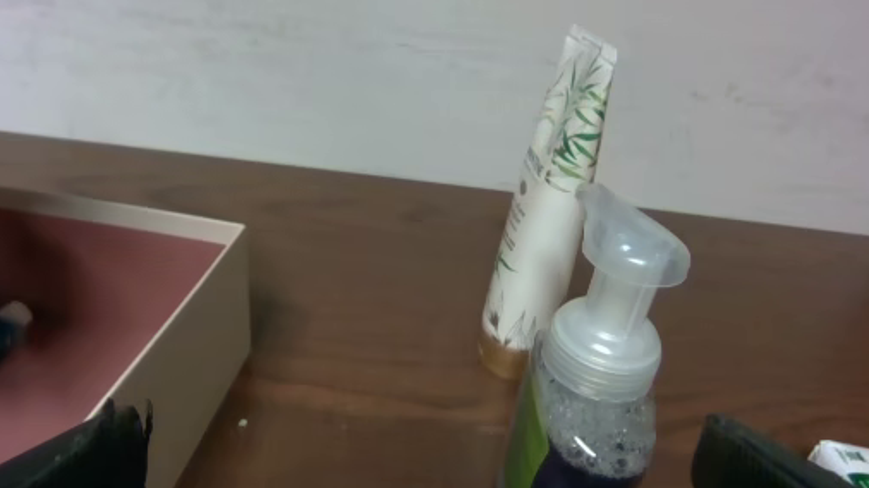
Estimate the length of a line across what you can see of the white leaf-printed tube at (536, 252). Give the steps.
Real size ≈ 20.5 cm
Edges: (504, 377), (593, 36)
Apparent size = √((593 − 504)² + (377 − 36)²) = 352 px
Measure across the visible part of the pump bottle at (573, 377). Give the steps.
Real size ≈ 4.7 cm
Edges: (527, 366), (651, 396)
Apparent size = √((651 − 527)² + (396 − 366)²) = 128 px
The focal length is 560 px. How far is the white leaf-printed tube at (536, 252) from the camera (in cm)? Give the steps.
Distance from the camera = focal length × real size ÷ apparent size = 560 × 20.5 ÷ 352 = 32.6 cm
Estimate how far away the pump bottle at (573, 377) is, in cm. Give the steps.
Distance from the camera = focal length × real size ÷ apparent size = 560 × 4.7 ÷ 128 = 20.6 cm
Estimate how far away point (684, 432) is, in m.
0.333
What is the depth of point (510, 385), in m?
0.352
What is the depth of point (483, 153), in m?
0.590
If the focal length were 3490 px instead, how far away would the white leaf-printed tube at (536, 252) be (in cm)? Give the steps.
Distance from the camera = focal length × real size ÷ apparent size = 3490 × 20.5 ÷ 352 = 203.3 cm
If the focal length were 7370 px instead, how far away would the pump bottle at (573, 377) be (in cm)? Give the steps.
Distance from the camera = focal length × real size ÷ apparent size = 7370 × 4.7 ÷ 128 = 270.6 cm
